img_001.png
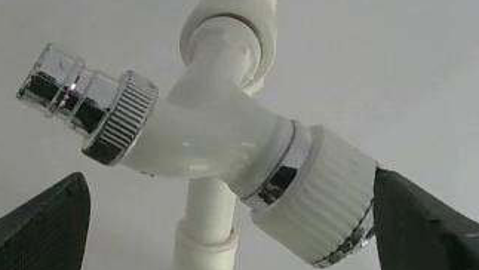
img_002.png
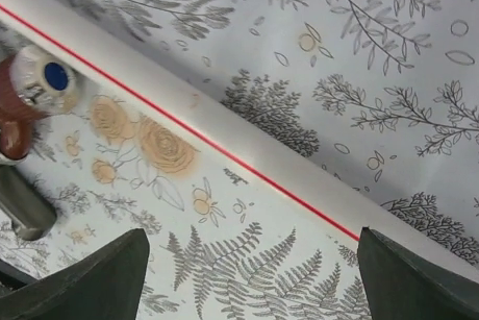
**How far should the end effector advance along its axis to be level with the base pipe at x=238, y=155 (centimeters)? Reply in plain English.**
The gripper's remaining advance to be level with the base pipe at x=238, y=155 is 6 centimeters.

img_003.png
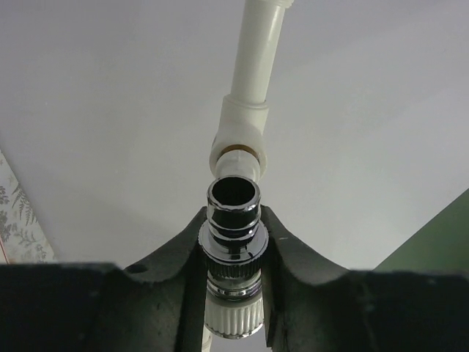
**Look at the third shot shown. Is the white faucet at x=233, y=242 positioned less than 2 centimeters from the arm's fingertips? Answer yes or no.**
No.

